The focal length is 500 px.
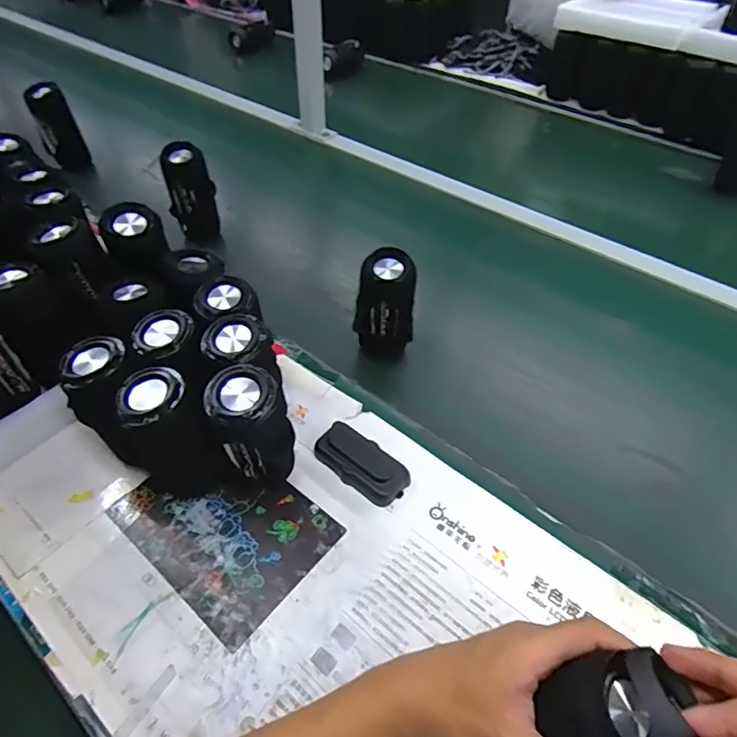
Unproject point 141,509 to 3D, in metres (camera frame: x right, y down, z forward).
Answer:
(-0.232, 0.145, 0.515)

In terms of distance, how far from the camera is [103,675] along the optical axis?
0.42 m

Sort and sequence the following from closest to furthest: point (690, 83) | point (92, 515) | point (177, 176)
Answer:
point (92, 515) → point (177, 176) → point (690, 83)

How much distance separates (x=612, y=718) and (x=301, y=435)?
385 mm

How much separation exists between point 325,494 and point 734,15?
134.3 cm

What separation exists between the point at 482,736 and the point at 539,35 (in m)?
1.85

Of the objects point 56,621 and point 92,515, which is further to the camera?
point 92,515

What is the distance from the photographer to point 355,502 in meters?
0.53

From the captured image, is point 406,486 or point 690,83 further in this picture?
point 690,83

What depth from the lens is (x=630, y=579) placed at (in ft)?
1.55

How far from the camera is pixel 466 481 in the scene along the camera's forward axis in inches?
21.67

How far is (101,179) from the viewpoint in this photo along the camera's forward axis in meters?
1.07

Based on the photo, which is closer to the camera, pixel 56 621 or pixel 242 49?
pixel 56 621

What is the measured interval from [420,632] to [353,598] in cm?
6.5

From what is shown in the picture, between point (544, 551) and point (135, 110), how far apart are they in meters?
1.11

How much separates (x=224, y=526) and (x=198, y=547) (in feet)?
0.10

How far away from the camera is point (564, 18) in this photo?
1211 mm

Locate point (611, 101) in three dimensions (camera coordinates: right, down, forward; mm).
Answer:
(607, -668, 1258)

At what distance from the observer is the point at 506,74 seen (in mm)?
1444

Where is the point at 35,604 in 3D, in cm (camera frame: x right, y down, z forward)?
(-30.3, 21.4, 45.7)

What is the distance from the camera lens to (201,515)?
0.51m

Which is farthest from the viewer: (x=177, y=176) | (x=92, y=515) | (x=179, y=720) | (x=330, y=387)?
(x=177, y=176)

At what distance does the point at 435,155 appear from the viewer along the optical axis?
5.699 feet
